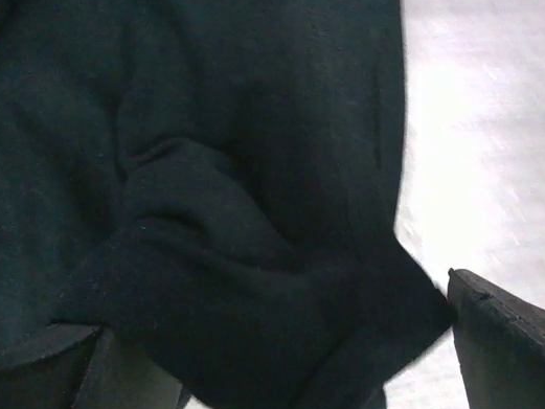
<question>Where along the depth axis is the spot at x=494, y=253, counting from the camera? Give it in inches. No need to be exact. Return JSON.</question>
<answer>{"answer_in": 7}</answer>
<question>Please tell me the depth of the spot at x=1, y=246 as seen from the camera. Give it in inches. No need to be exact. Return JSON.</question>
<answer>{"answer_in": 6}</answer>
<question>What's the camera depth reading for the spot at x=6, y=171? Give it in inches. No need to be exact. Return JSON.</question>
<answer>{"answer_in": 6}</answer>
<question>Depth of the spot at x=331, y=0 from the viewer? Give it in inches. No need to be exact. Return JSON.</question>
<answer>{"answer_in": 6}</answer>
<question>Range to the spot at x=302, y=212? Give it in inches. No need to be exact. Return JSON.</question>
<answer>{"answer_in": 6}</answer>
